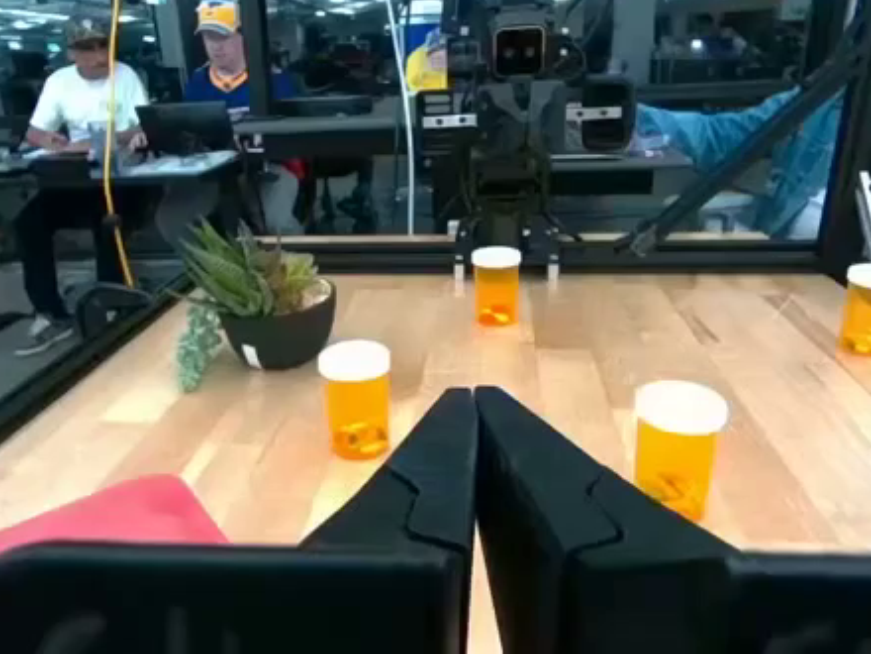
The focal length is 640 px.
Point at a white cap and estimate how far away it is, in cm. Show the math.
Position in the image: (355, 359)
Edge pixels: (319, 360), (388, 360)
Size in pixels = 388 − 319 = 69 px
Physical size ≈ 4.3 cm
Depth = focal length × physical size / size in pixels = 640 × 4.3 / 69 = 39.9 cm
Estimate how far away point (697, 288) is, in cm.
67.1
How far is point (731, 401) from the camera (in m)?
0.458
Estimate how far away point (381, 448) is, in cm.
41.7
